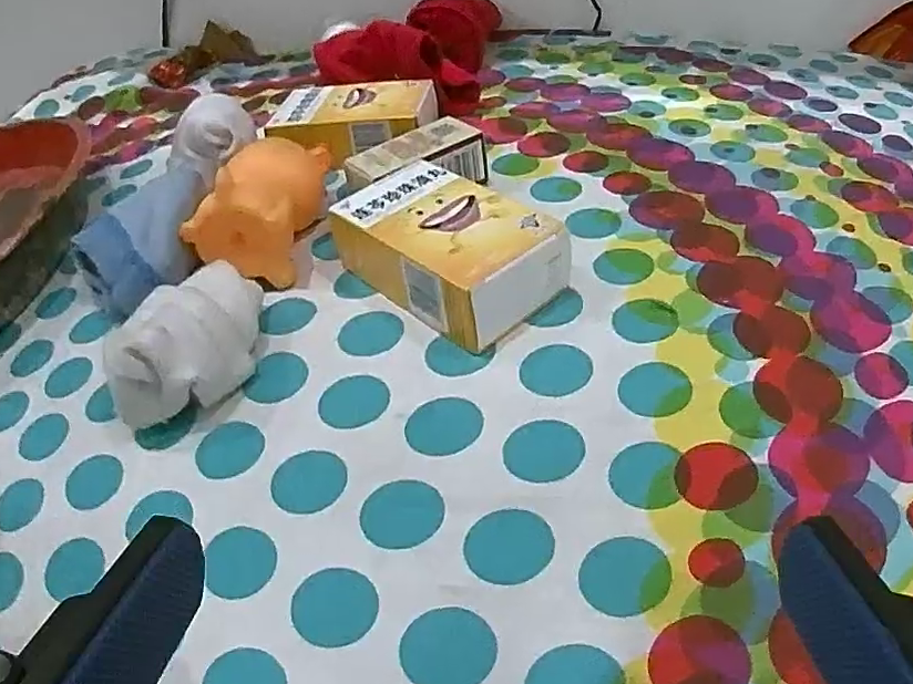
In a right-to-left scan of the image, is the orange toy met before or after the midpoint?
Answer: After.
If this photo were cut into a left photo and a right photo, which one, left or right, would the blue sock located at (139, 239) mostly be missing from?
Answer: Right.
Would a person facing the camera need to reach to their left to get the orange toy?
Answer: No.
